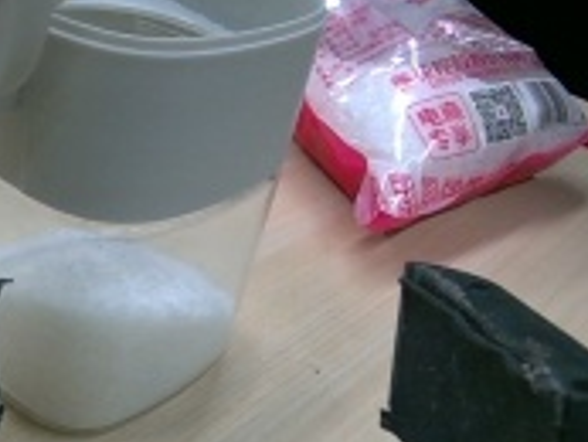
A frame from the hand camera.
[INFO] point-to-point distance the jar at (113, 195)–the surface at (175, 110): 0.020 m
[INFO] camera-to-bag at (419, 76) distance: 0.299 m
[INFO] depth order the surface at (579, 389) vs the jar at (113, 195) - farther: the jar at (113, 195)
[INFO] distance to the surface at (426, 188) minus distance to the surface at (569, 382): 0.210 m
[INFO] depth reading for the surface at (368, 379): 0.226 m
